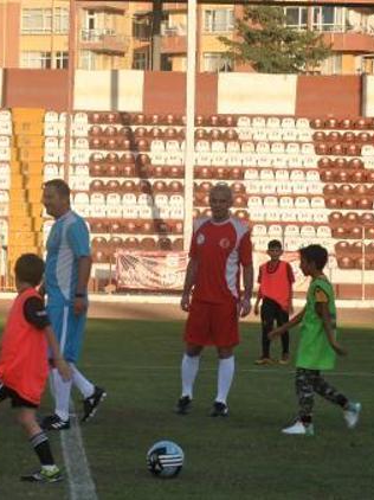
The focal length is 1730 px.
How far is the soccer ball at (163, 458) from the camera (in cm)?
1160.2
